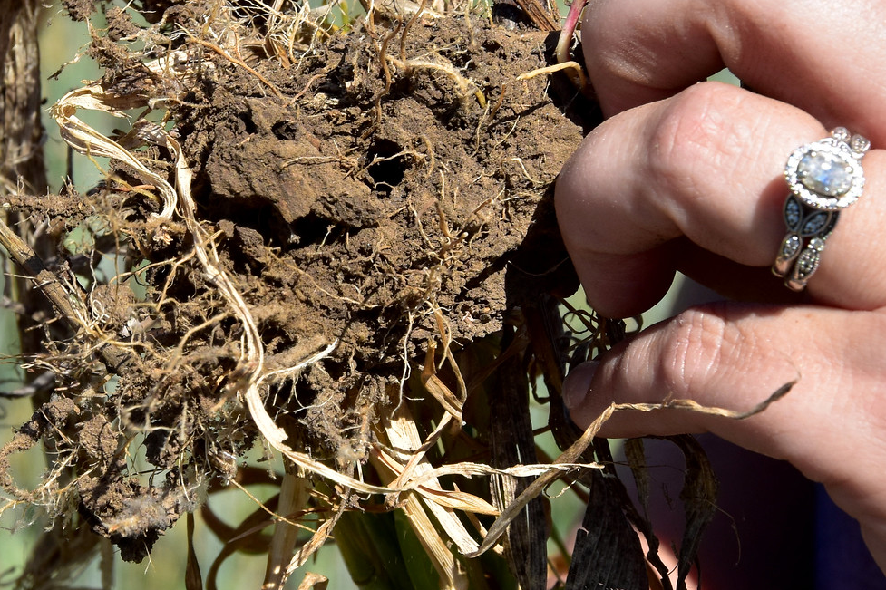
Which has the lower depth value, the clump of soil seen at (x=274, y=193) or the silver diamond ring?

the silver diamond ring

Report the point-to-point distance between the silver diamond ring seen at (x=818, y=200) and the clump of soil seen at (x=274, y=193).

7.0 cm

